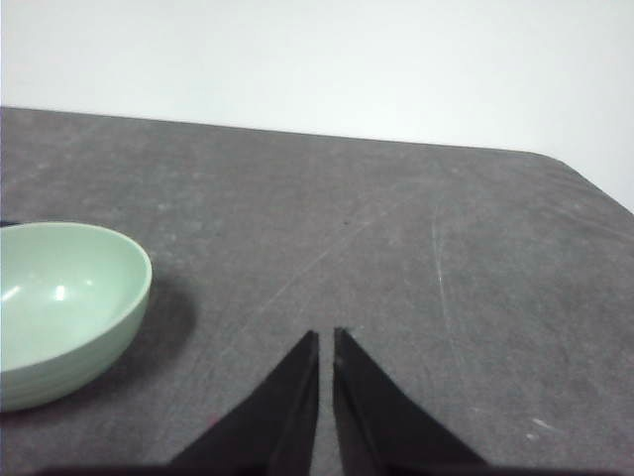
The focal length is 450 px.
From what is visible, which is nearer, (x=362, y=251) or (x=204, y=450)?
(x=204, y=450)

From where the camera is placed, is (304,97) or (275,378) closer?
(275,378)

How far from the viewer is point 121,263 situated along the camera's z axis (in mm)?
304

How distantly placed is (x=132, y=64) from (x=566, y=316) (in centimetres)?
63.9

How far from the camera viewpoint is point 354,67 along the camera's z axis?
669mm

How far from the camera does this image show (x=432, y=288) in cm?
38.6

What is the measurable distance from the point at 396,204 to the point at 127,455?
379 mm

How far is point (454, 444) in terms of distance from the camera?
7.2cm

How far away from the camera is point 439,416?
10.66 inches

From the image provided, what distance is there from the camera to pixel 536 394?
0.294 meters

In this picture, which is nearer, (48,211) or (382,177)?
(48,211)

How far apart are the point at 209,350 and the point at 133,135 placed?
0.441 m

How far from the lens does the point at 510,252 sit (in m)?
0.455

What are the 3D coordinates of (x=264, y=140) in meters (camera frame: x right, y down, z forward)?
(-0.091, -0.145, 0.674)

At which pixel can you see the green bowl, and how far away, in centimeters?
(60, 307), 31.7 centimeters

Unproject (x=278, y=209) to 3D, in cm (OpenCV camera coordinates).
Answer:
(-5.0, -2.9, 48.3)

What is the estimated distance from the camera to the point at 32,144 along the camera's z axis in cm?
56.2

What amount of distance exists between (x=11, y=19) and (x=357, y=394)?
76.2cm
